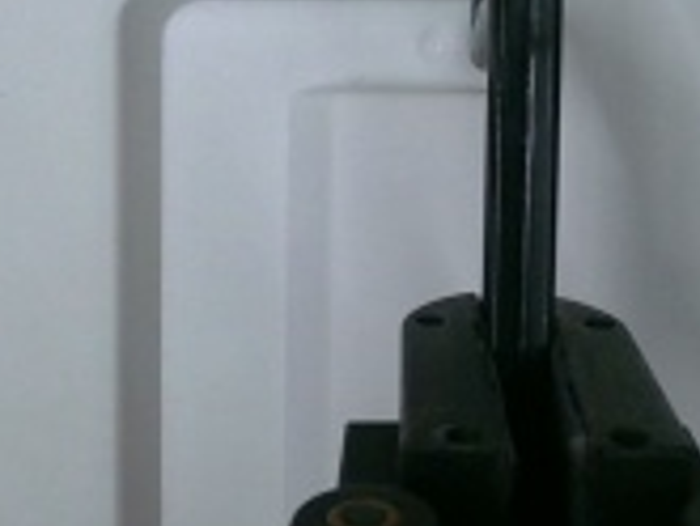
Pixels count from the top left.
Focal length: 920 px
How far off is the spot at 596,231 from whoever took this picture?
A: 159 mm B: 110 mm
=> A: 159 mm
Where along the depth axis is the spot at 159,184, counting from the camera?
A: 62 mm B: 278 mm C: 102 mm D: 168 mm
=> D: 168 mm
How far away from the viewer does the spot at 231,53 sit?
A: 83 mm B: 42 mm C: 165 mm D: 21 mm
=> C: 165 mm
